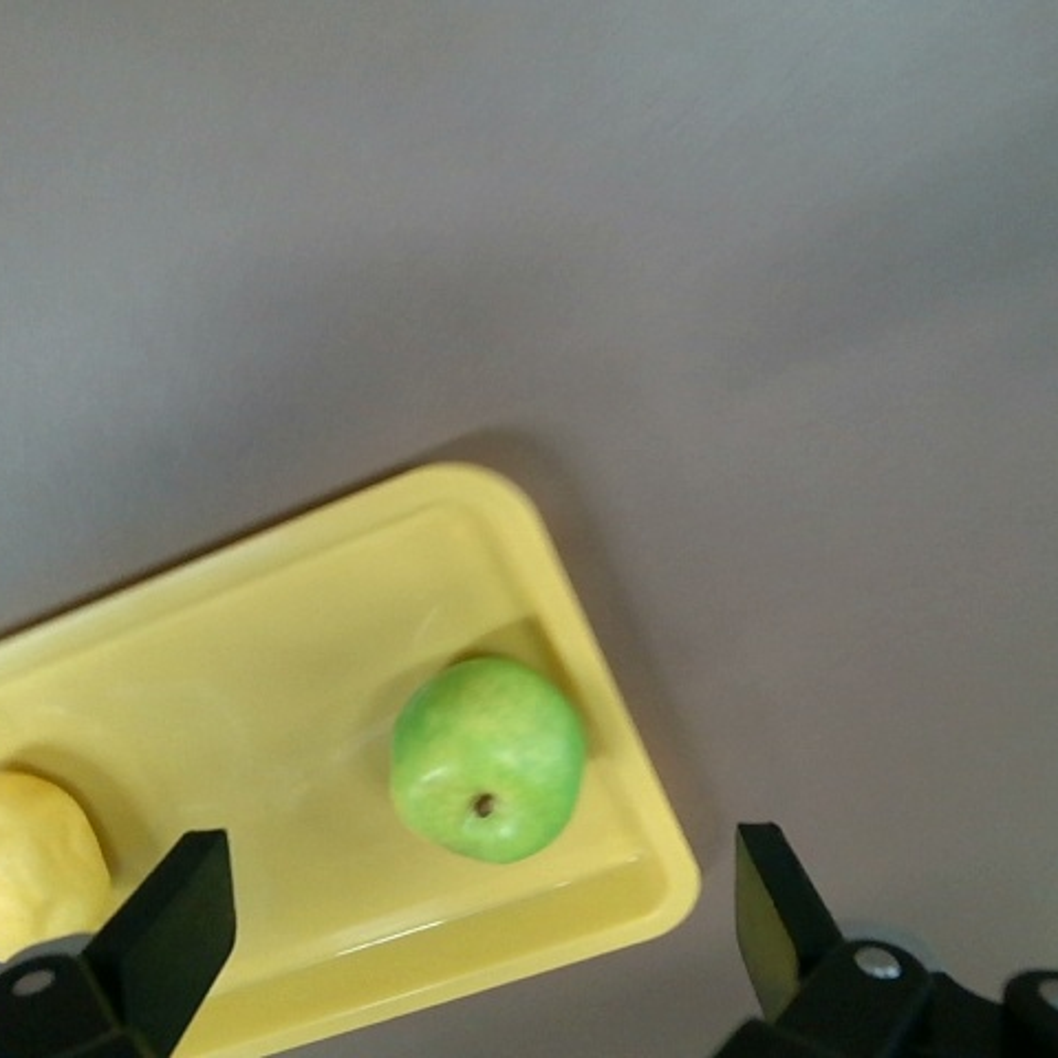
Teleop here, how wide is the apple at pixel <490, 757> so I can set the jaws? Answer in a sentence.
=> The apple at pixel <490, 757> has a width of 80 millimeters.
How much distance separates the camera from the potato at pixel <14, 860>? Answer in a sentence.
=> In this image, the depth of the potato at pixel <14, 860> is roughly 365 millimeters.
Guess how far the tray at pixel <494, 497> is from the lens. Answer in a sentence.
=> The depth of the tray at pixel <494, 497> is 322 millimeters.
